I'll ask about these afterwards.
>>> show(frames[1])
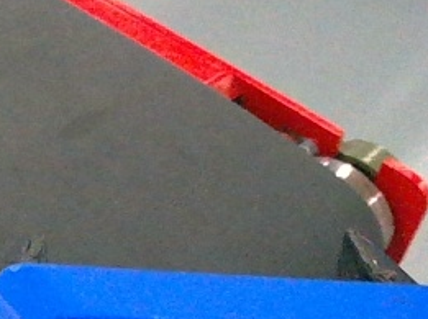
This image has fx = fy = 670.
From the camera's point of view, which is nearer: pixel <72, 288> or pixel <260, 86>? Pixel <72, 288>.
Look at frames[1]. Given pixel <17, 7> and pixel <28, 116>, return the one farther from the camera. Pixel <17, 7>.
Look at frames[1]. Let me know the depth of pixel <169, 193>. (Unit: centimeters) Approx. 43.1 cm.
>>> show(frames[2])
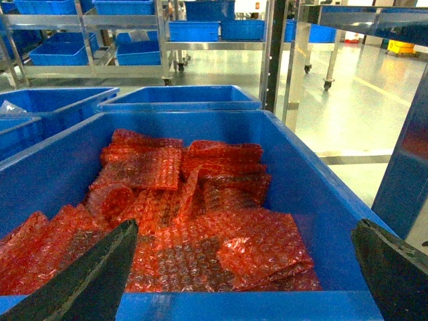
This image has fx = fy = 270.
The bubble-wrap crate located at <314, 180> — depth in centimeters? Approx. 27.0 cm.
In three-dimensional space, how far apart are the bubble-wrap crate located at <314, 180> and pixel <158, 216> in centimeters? Approx. 19.6 cm.
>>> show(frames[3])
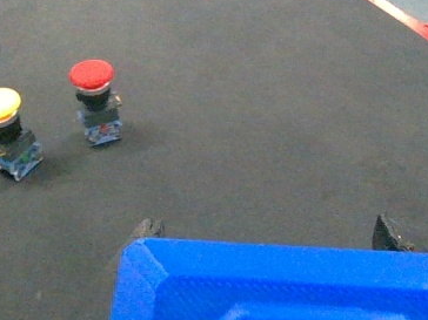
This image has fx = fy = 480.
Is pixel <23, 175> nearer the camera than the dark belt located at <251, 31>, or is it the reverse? Pixel <23, 175>.
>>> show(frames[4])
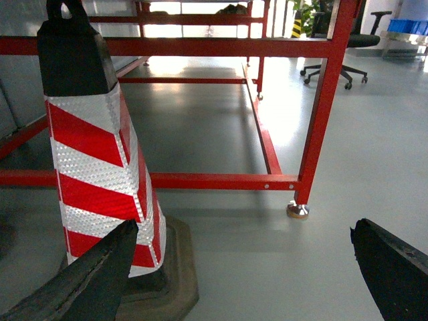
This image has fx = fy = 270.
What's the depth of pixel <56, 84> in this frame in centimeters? Approx. 43.2 cm.
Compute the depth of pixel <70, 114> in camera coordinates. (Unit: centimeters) Approx. 45.2 cm.
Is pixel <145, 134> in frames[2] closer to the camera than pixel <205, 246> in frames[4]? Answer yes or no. Yes.
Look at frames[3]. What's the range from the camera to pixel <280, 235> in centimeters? Approx. 38.9 cm.
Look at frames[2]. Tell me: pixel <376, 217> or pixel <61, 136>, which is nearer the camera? Pixel <376, 217>.
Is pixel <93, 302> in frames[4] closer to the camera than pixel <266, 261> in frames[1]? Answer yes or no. Yes.
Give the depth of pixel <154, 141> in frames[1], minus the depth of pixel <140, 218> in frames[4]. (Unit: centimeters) -9.7 cm.
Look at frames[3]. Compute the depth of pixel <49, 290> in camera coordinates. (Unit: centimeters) Approx. 35.5 cm.
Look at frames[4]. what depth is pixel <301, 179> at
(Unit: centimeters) Approx. 87.1 cm.
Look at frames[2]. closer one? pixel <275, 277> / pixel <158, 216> Pixel <275, 277>.
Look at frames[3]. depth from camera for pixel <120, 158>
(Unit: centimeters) Approx. 45.3 cm.
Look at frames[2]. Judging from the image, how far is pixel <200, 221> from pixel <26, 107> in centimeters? Approx. 95.4 cm.
